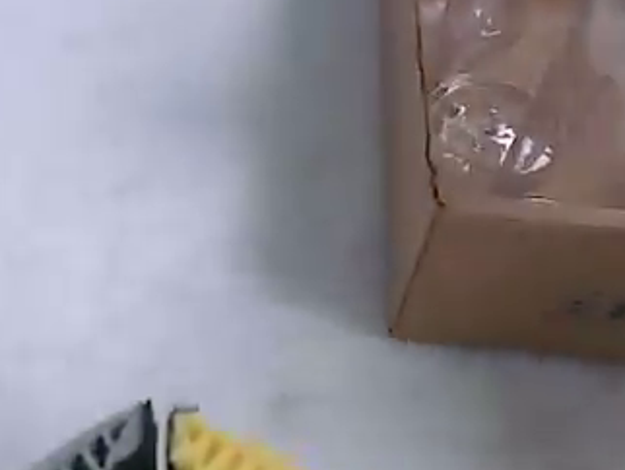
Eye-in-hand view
Tell me if the box at (610, 284) is beyond 60 cm from the camera. Answer: Nope
From the box at (610, 284), how far is the surface at (296, 373)? Reply in plain English. Answer: A string stretched from the box at (610, 284) to the surface at (296, 373) would measure 8.9 cm.
Please report the distance between the lens and the surface at (144, 385). Reply in plain English. Answer: The surface at (144, 385) has a depth from the camera of 24.9 cm.
What is the depth value of the surface at (493, 387)? Reply in plain English. Answer: Measured from the camera, the surface at (493, 387) is 26.2 cm away.
Depth to the surface at (231, 424), please. Reply in plain English. Answer: The depth at the surface at (231, 424) is 24.6 cm.
